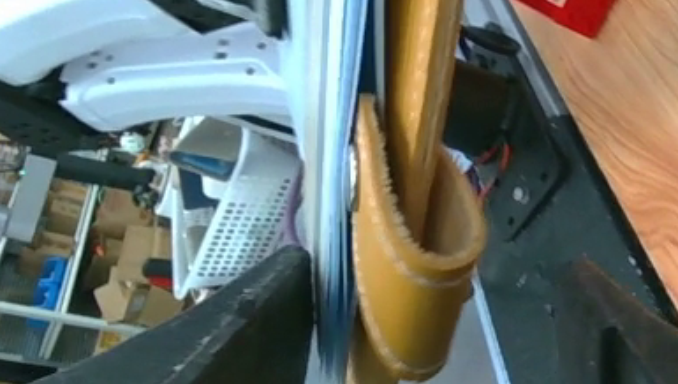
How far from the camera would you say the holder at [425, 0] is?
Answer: 8.9 centimeters
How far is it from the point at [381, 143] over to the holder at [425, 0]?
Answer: 2.2 centimeters
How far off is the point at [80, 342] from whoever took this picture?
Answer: 446.5 centimeters
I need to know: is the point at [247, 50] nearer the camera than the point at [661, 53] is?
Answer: no
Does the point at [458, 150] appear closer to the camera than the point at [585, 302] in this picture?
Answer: no
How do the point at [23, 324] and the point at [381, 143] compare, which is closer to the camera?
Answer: the point at [381, 143]
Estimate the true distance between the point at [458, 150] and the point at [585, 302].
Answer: 42.7 centimeters
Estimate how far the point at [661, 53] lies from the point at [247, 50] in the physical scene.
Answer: 25.4 centimeters
